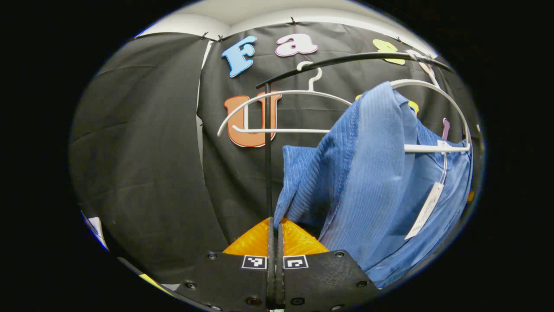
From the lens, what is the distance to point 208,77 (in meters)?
0.59

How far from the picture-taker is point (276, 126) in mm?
548

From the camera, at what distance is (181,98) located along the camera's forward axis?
52.2cm

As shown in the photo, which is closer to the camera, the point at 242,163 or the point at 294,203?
the point at 294,203

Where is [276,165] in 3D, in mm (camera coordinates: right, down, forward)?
(-3, 34, 601)

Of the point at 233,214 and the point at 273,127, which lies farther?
the point at 233,214

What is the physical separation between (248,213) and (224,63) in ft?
3.37

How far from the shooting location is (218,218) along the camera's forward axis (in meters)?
0.76

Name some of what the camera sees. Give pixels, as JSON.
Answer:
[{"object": "black rail", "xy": [346, 58]}, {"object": "white hanger", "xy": [437, 148]}, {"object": "empty hanger", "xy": [300, 92]}, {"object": "blue garment", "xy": [372, 173]}]

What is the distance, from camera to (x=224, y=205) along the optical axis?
765 millimetres

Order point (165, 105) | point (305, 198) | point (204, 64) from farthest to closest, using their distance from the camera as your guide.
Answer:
1. point (204, 64)
2. point (165, 105)
3. point (305, 198)

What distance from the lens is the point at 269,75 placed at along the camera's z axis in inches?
20.88

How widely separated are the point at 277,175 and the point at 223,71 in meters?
0.70

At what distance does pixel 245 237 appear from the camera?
93mm

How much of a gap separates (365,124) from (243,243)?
143 mm

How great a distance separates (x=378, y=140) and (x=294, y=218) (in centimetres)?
11.0

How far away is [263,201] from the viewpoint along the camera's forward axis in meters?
0.70

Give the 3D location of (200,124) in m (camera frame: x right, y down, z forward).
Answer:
(-0.431, -0.222, 0.676)
